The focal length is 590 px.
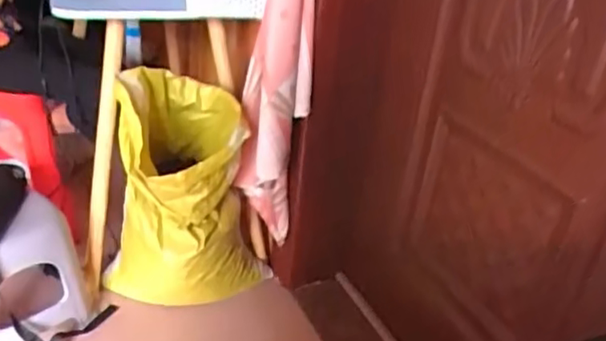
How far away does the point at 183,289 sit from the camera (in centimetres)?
144.6

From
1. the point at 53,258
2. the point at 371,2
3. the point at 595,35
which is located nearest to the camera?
the point at 595,35

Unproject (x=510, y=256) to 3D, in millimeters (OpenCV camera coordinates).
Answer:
(359, 149, 1020)

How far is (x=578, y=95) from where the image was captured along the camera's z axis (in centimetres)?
88.3

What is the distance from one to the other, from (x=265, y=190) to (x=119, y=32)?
1.624 feet

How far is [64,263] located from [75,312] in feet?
0.401

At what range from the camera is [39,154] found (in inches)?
60.80

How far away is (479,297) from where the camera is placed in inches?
46.21

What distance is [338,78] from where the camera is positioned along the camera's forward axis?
1306 mm

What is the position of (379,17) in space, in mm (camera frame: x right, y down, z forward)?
(158, -317, 1219)

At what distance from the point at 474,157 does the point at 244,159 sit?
0.516 metres

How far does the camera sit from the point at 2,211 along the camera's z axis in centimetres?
119.5

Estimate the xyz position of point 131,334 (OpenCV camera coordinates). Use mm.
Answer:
(-413, 396, 1417)

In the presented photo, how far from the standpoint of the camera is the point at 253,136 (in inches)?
51.44

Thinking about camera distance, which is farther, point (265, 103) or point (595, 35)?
point (265, 103)

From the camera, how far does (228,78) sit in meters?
1.693

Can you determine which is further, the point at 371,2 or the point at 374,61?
the point at 374,61

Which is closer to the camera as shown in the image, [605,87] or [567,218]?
[605,87]

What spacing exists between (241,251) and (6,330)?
0.570 meters

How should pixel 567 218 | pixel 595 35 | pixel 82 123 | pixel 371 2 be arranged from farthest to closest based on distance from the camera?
pixel 82 123 > pixel 371 2 > pixel 567 218 > pixel 595 35

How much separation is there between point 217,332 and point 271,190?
14.11 inches

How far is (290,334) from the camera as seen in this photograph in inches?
52.96

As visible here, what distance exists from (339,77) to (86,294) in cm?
83.9
